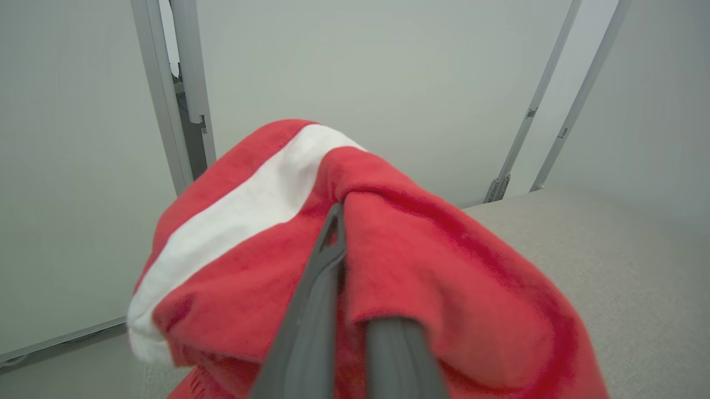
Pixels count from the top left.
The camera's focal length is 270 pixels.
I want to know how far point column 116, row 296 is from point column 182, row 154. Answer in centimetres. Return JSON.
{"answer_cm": 34.7}
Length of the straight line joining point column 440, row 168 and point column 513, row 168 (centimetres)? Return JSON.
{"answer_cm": 45.2}
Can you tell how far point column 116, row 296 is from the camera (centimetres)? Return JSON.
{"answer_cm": 54.7}
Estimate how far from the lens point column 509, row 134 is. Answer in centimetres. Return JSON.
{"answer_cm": 97.3}
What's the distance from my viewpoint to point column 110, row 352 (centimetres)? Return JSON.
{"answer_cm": 58.6}
